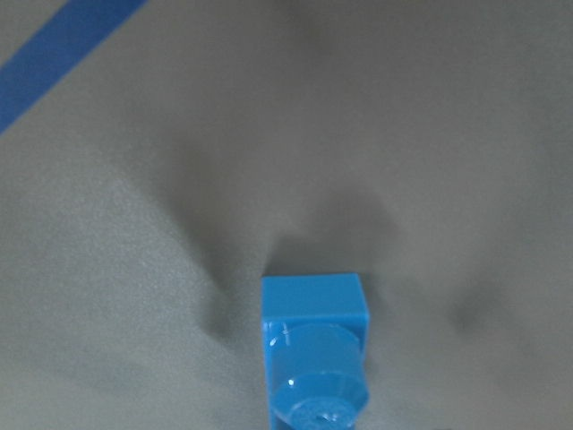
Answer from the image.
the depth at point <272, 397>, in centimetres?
Roughly 11.4 cm.

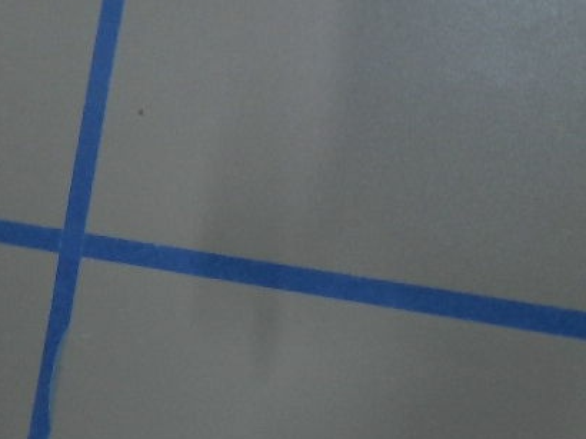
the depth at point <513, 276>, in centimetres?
Roughly 23.6 cm.

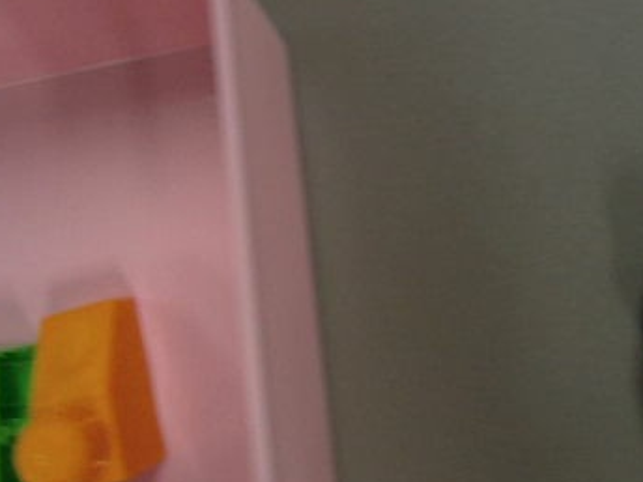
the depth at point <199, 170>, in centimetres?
Roughly 34.0 cm.

